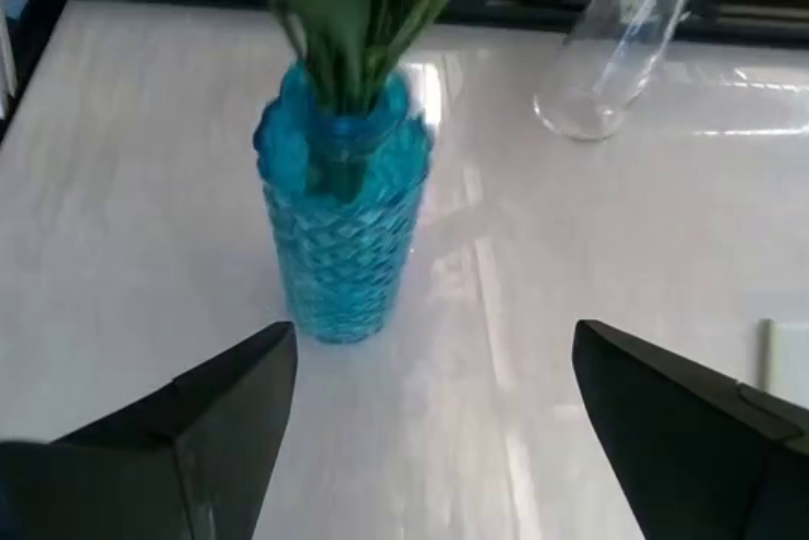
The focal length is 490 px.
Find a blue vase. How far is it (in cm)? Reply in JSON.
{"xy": [342, 164], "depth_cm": 14.3}
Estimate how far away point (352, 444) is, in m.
0.222
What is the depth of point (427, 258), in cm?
27.1
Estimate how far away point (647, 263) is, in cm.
28.0
